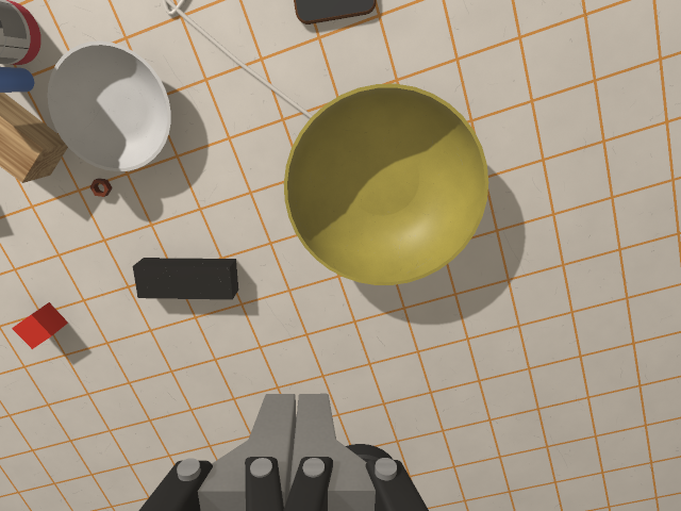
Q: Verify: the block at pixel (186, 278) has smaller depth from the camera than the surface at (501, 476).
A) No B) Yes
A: B)
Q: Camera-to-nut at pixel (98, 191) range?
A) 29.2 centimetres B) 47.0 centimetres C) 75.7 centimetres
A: B)
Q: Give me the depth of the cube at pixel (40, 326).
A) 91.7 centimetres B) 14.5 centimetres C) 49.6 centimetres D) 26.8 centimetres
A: C)
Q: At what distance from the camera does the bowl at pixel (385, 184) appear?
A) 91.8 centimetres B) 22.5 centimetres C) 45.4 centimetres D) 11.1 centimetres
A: C)
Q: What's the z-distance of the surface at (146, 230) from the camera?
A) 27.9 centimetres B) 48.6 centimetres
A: B)
